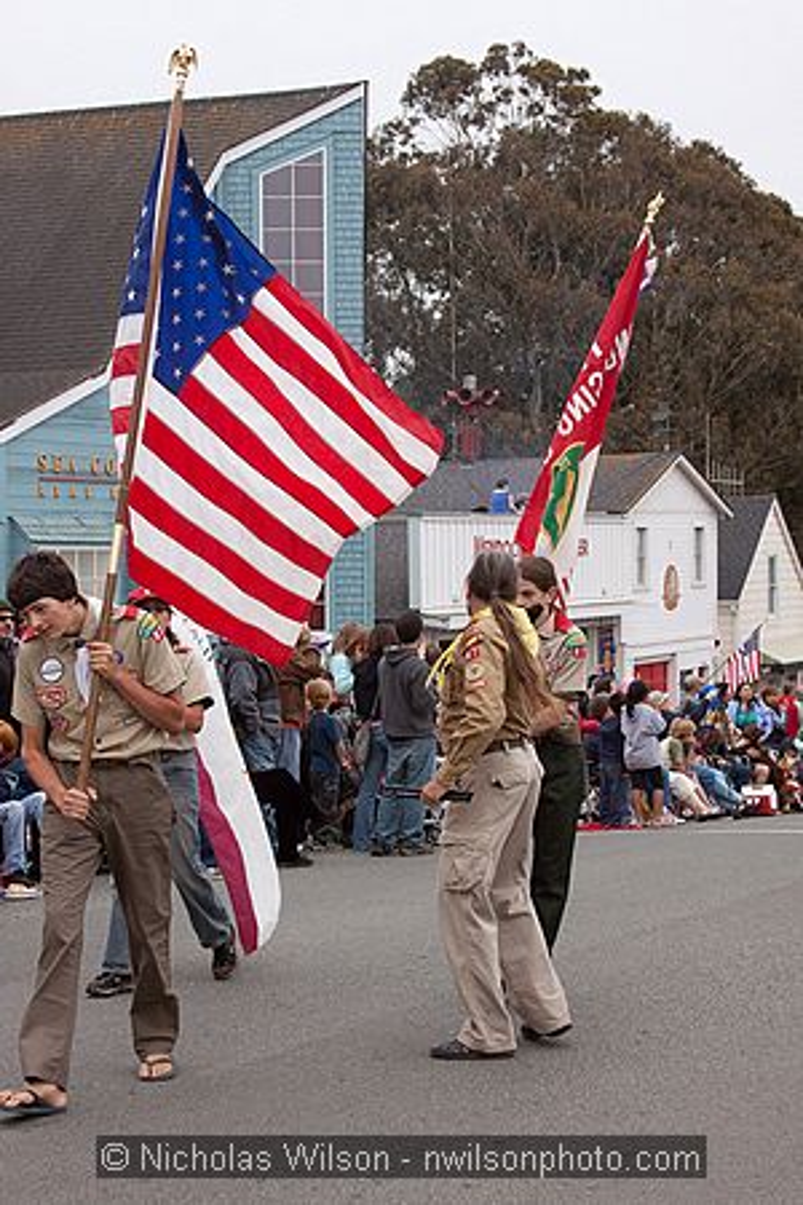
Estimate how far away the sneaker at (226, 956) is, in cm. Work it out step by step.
Edge pixels: (233, 931), (217, 981)
Physical size across the line of sight ≈ 23.1 cm
Size in pixels = sqrt((233 - 217)^2 + (981 - 931)^2) = 52 px
Focal length ≈ 2160 px
Distance = focal length * physical size / size in pixels = 2160 * 23.1 / 52 = 959.5 cm
